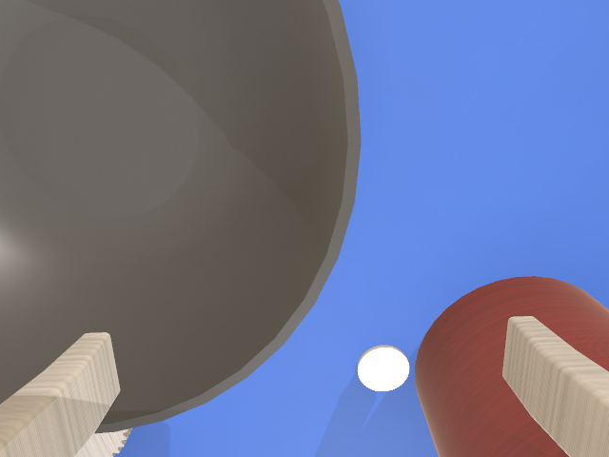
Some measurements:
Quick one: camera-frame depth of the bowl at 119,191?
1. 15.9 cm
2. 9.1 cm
1

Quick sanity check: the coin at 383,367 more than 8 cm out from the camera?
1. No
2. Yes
2

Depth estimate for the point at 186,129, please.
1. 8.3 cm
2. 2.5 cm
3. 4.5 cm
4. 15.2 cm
4

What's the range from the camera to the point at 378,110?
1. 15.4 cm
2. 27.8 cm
1

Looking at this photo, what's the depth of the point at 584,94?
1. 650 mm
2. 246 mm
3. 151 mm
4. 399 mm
3

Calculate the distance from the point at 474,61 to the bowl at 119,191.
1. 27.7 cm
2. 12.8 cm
2

